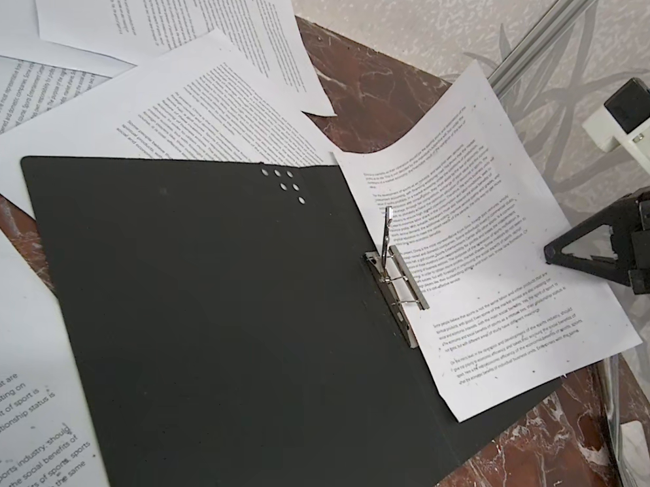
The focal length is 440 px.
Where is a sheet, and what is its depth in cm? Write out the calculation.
Location: (518, 321)
Endpoints: (404, 136), (548, 379)
Size in pixels = sqrt((548 - 404)**2 + (379 - 136)**2) = 282 px
Physical size ~ 28.9 cm
Distance = focal length * physical size / size in pixels = 440 * 28.9 / 282 = 45.1 cm
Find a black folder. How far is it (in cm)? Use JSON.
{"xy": [278, 430], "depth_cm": 30.5}
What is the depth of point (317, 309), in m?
0.38
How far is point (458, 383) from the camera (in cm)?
42.0
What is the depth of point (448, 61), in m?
0.81
